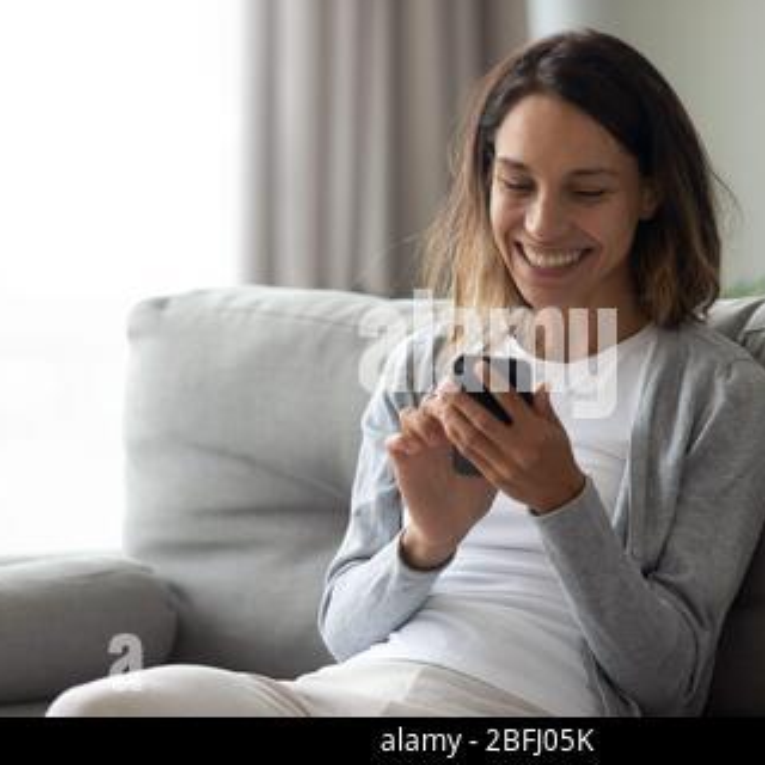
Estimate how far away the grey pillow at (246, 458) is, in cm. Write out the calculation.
Edges: (263, 286), (263, 673)
Real size ≈ 38.9 cm
Size in the image = 673 − 286 = 387 px
Focal length ≈ 2930 px
Depth = focal length × real size ÷ size in the image = 2930 × 38.9 ÷ 387 = 294.5 cm
